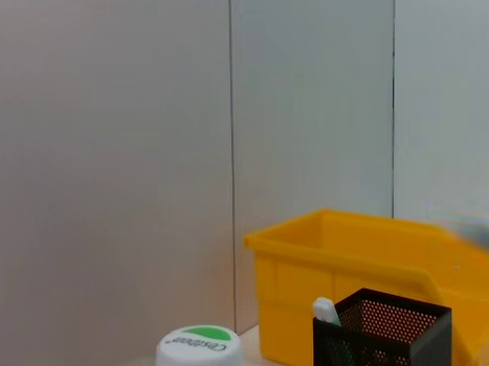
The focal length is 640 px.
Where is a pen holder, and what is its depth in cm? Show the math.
Position in the image: (395, 323)
Edge pixels: (313, 327), (450, 327)
Apparent size = 450 - 313 = 137 px
Real size ≈ 9.4 cm
Depth = focal length * real size / apparent size = 640 * 9.4 / 137 = 43.9 cm
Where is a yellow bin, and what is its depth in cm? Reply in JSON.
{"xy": [326, 253], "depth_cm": 53.8}
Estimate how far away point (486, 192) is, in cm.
92.9
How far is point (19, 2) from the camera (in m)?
0.428
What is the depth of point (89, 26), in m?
0.477
